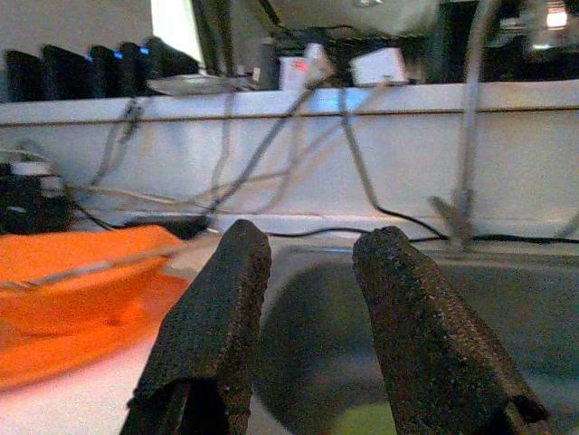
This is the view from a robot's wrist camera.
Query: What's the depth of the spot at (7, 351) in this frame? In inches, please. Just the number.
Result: 10.7
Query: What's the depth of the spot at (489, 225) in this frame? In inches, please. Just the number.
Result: 22.2
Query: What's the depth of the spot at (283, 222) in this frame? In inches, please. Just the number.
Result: 24.2
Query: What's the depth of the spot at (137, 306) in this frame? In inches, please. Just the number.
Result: 13.2
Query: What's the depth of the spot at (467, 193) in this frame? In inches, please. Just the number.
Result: 20.0
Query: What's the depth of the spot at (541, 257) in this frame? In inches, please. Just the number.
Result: 19.3
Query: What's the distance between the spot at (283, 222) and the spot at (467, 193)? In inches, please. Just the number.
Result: 11.2
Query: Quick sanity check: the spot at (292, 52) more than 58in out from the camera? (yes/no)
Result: no
